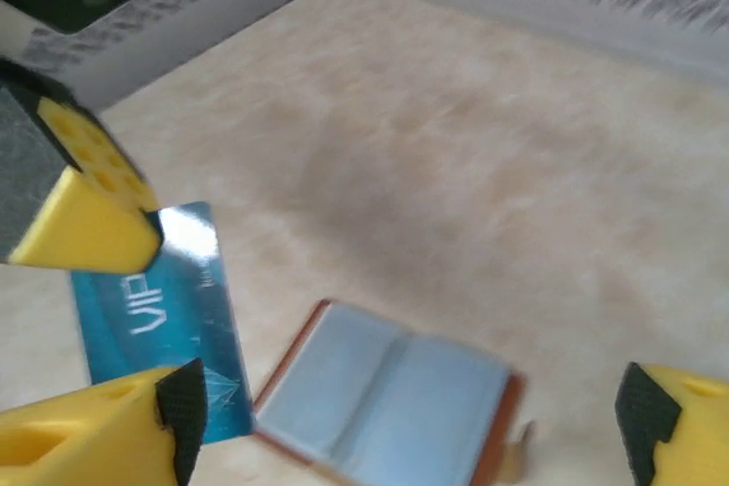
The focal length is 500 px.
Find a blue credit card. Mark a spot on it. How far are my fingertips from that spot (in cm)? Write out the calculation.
Where the fingertips would meet: at (411, 391), depth ≈ 9.3 cm
Blue credit card: at (166, 316), depth ≈ 17.6 cm
Forward = object depth - fingertip depth = 17.6 - 9.3 = 8.3 cm
Right of the fingertips ≈ -8.6 cm
Down from the fingertips ≈ 0.5 cm
Straight-line distance = sqrt(forward^2 + right^2 + down^2) = sqrt(8.3^2 + (-8.6)^2 + 0.5^2) = 12.0 cm
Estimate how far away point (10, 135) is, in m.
0.15
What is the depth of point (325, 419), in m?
0.31
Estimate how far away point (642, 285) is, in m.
0.35
